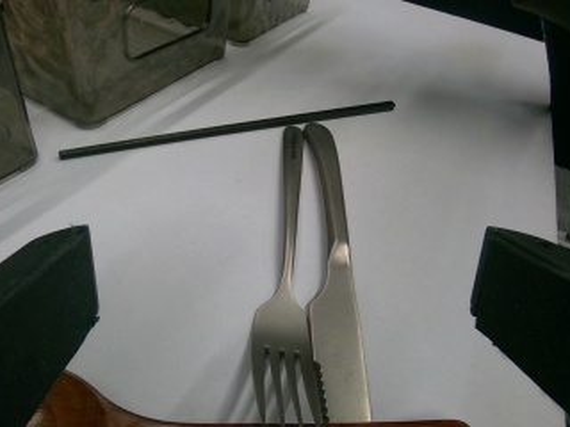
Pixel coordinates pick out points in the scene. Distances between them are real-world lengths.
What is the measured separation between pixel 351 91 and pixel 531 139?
0.146 meters

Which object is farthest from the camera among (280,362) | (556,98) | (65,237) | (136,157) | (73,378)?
(556,98)

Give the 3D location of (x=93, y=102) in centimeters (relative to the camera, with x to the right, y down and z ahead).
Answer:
(-10.9, -6.4, 21.1)

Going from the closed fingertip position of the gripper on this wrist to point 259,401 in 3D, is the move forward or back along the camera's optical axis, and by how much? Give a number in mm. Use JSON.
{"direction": "forward", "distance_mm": 23}

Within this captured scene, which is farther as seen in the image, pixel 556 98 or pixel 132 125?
pixel 556 98

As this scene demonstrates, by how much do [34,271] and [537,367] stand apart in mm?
90

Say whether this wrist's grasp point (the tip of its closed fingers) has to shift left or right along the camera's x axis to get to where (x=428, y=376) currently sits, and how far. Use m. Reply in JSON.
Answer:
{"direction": "right", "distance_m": 0.058}

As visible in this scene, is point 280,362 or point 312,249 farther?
point 312,249

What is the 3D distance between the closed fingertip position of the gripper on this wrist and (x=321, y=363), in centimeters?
6.3

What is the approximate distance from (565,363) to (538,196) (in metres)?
0.235

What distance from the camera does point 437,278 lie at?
7.77 inches

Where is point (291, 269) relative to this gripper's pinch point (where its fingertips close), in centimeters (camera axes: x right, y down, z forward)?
(0.4, 1.8, 6.5)

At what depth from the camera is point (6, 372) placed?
0.057 m

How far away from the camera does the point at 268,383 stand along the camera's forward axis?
14.1cm

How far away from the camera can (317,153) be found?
0.798 feet

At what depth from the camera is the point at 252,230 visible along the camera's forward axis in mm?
193

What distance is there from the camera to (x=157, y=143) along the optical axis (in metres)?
0.224

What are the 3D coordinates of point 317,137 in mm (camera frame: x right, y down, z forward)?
(21, -49, 254)

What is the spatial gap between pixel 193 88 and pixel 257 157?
0.086 m

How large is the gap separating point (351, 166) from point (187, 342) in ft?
0.500

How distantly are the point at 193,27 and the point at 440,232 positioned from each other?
0.859 ft

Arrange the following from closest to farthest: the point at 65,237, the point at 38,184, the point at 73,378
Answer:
1. the point at 65,237
2. the point at 73,378
3. the point at 38,184

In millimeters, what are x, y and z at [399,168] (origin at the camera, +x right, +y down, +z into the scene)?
(73, -29, 258)

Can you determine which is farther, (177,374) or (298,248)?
(298,248)

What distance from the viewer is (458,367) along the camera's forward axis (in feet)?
0.540

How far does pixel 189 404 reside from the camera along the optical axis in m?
0.130

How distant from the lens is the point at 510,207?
0.252 metres
